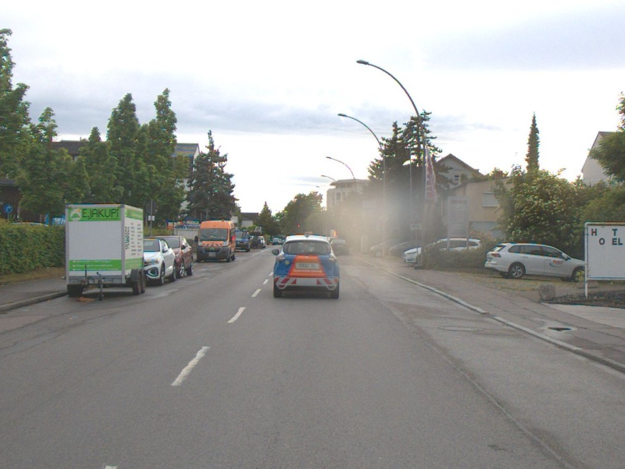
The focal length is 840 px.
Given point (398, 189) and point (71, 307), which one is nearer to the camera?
point (71, 307)

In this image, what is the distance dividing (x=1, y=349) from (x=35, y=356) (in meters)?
1.18

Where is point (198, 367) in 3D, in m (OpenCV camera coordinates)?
(-1.35, 1.49, 9.97)

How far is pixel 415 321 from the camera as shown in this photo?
16.1m

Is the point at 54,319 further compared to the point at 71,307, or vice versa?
the point at 71,307

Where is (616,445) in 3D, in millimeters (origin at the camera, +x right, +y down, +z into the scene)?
(2361, 1562, 6516)

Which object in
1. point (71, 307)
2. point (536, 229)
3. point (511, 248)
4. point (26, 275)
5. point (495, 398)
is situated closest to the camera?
point (495, 398)

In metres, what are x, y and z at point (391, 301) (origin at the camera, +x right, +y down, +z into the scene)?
(1.96, 1.58, 20.76)

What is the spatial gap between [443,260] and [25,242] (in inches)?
804

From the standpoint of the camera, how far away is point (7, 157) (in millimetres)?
24932

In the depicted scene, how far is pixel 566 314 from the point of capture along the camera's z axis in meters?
18.7

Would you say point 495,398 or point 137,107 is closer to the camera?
point 495,398

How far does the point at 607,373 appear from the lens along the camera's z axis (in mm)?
10418

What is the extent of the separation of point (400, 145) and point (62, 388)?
6922 centimetres

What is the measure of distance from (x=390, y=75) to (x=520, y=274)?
43.4ft

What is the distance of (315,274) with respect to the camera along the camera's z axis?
2079cm

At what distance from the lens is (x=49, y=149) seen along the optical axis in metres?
32.8

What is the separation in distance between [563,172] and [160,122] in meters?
26.1

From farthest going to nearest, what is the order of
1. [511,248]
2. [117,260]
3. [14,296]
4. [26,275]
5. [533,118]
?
[533,118] → [511,248] → [26,275] → [117,260] → [14,296]

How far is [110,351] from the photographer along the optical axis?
11.6m

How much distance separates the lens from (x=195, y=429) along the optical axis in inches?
268

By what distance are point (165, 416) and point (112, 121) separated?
4185 centimetres

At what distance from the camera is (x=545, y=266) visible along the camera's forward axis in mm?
34892
